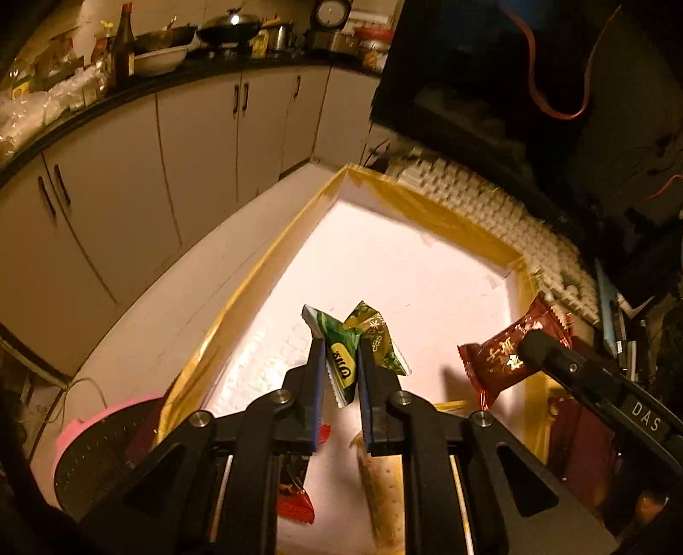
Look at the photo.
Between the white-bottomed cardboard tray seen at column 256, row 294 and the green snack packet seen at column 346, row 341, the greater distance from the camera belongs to the white-bottomed cardboard tray.
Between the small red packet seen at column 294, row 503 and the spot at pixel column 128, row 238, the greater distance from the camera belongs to the spot at pixel column 128, row 238.
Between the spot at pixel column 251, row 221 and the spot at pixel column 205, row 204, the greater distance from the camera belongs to the spot at pixel column 251, row 221.
